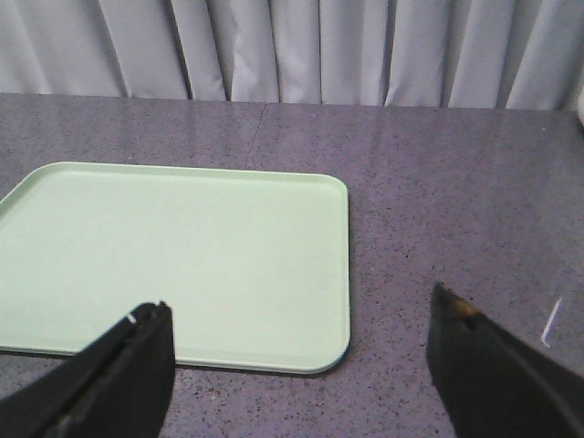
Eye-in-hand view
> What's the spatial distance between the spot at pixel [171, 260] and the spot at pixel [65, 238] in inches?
About 4.7 inches
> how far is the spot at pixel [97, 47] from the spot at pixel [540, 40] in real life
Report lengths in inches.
About 26.3 inches
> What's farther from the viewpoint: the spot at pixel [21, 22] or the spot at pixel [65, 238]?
The spot at pixel [21, 22]
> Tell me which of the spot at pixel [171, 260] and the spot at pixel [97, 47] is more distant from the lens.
The spot at pixel [97, 47]
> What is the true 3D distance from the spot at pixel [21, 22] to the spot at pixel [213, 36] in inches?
About 11.9 inches
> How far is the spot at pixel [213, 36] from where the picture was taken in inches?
About 27.8 inches
